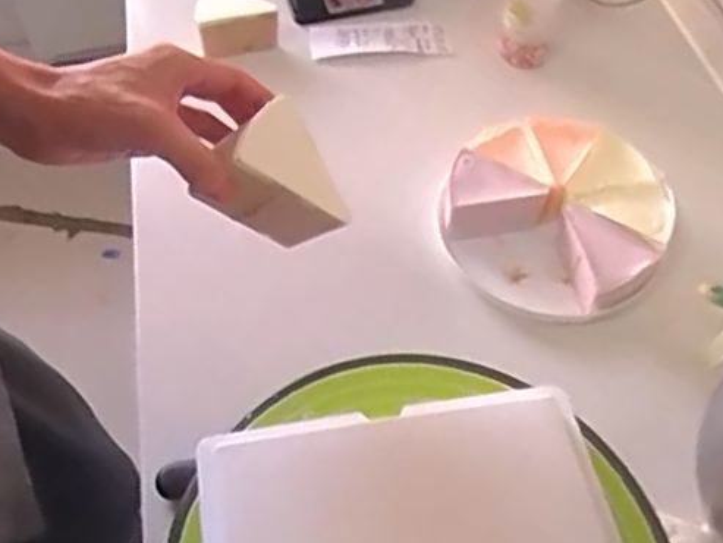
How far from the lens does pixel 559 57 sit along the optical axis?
100.5 cm

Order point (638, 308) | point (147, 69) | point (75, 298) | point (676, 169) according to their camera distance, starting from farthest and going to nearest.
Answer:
point (75, 298), point (676, 169), point (638, 308), point (147, 69)

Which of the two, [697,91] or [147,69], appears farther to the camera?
[697,91]

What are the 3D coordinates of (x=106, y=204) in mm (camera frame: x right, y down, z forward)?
(-538, -141, 1745)

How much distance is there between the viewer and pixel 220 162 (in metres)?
0.479

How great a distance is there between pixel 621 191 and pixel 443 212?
0.532 ft

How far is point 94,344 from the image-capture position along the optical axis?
68.33 inches

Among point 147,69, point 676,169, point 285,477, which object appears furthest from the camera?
point 676,169

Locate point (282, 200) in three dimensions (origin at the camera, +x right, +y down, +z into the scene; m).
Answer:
(-0.048, -0.043, 0.504)

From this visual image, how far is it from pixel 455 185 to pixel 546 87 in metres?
0.265

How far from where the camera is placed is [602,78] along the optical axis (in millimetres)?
990

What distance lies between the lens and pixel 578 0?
3.311 feet

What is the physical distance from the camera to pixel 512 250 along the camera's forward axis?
791 mm

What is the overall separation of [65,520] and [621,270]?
532mm

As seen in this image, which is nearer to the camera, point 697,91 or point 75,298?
point 697,91

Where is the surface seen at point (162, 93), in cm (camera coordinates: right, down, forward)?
(-11.4, -10.2, 47.0)

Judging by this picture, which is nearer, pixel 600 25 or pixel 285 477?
pixel 285 477

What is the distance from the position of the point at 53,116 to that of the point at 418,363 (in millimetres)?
281

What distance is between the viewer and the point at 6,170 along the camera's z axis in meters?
1.765

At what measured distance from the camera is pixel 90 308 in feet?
5.710

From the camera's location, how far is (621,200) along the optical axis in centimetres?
77.1

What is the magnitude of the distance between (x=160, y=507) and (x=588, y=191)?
1.521 ft

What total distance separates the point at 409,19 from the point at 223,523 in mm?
651
